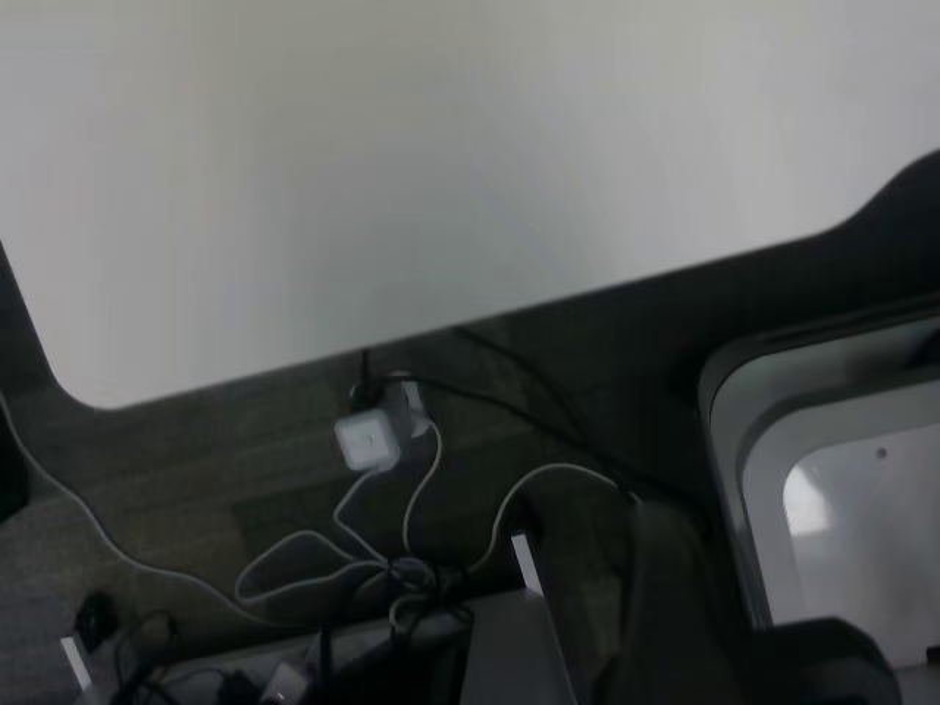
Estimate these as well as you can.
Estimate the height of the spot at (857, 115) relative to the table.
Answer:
Its height is 0 mm.
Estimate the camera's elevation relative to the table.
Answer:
It's 457 mm up.
